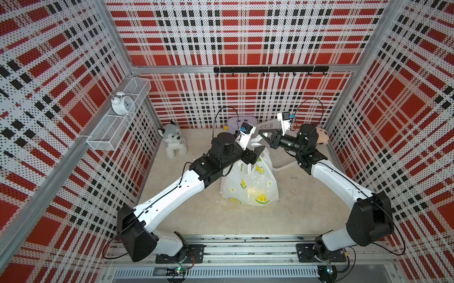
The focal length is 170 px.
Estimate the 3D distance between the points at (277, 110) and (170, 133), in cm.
70.4
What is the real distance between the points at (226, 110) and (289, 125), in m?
0.59
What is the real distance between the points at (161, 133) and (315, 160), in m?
0.78
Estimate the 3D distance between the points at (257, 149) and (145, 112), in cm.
82.5
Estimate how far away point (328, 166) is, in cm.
56.6
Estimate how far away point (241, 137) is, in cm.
58.5
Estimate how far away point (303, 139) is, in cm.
61.7
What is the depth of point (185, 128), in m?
1.29
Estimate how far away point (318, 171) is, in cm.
57.4
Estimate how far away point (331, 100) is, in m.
1.10
